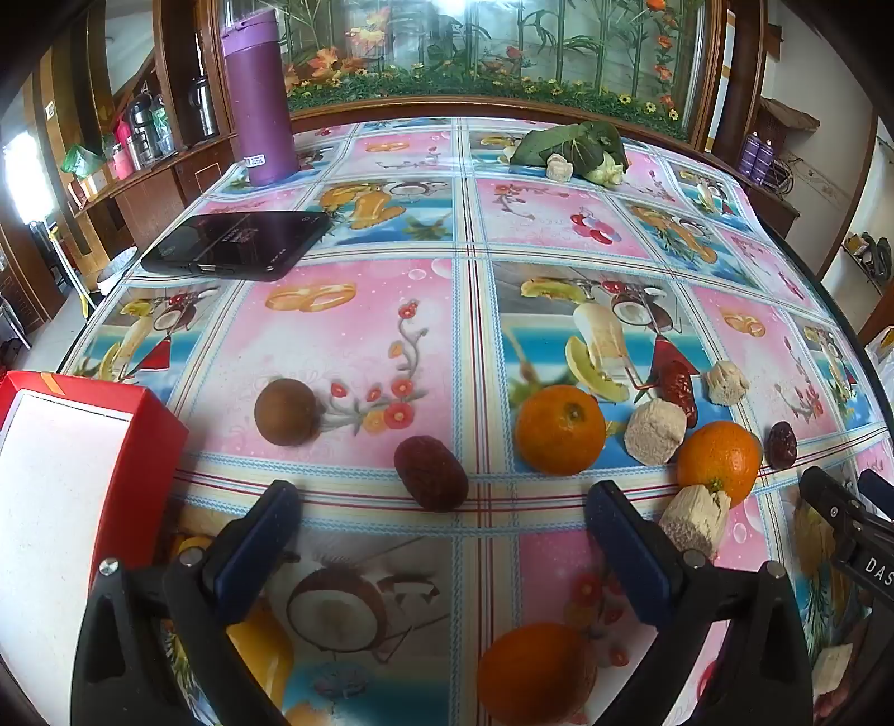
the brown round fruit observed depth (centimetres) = 11
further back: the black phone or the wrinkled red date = black phone
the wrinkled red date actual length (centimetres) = 3
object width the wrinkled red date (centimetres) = 2
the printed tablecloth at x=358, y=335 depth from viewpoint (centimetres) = 16
